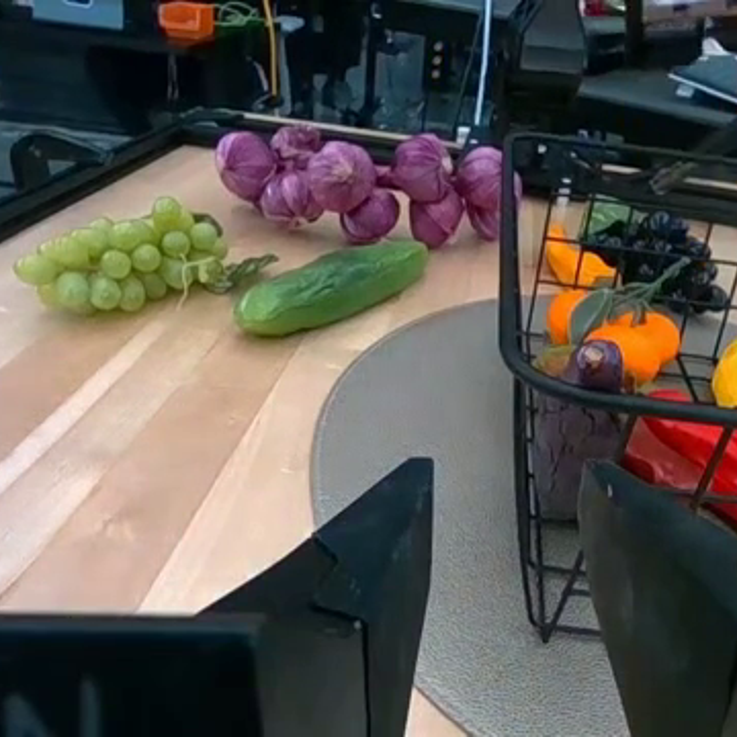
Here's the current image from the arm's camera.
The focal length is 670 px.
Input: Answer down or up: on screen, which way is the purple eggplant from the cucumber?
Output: down
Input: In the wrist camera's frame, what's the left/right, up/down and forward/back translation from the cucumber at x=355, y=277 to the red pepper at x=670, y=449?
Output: 164 millimeters to the right; 99 millimeters down; 132 millimeters back
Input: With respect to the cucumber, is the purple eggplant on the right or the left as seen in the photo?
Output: right
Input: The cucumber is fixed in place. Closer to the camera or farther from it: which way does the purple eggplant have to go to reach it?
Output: farther
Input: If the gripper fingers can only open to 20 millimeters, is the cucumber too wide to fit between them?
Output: yes
